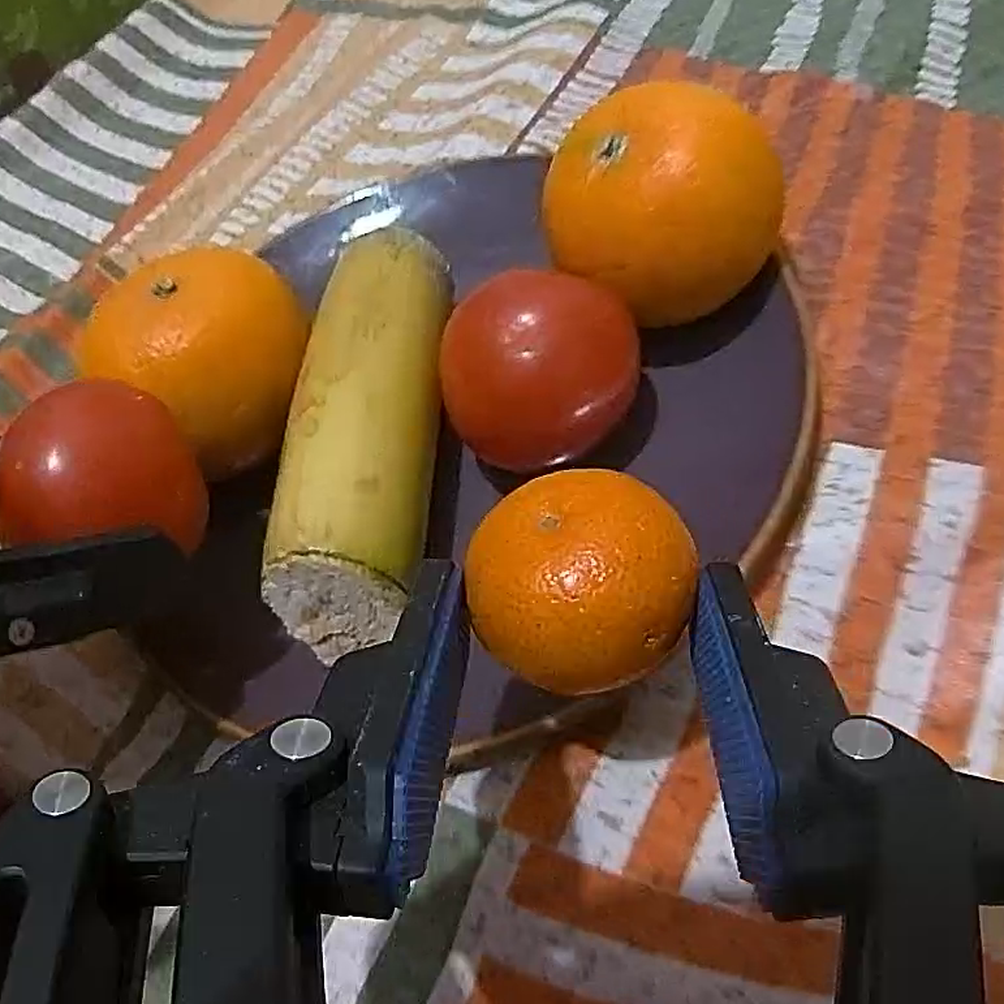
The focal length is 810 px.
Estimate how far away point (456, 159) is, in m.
0.28
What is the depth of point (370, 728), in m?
0.08
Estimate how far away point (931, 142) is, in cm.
25.4
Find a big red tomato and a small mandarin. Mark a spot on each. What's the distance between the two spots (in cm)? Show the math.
Big red tomato: at (95, 469), depth ≈ 13.7 cm
Small mandarin: at (584, 580), depth ≈ 10.4 cm
Gap in the image plane ≈ 9.5 cm
Depth gap = 13.7 - 10.4 = 3.3 cm
Distance = √(gap in the image plane² + depth gap²) = √(9.5² + 3.3²) = 10.1 cm
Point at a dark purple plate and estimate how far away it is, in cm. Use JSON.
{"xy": [727, 430], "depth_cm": 17.9}
